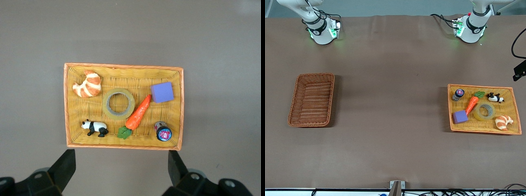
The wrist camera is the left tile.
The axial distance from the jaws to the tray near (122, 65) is 14.4 inches.
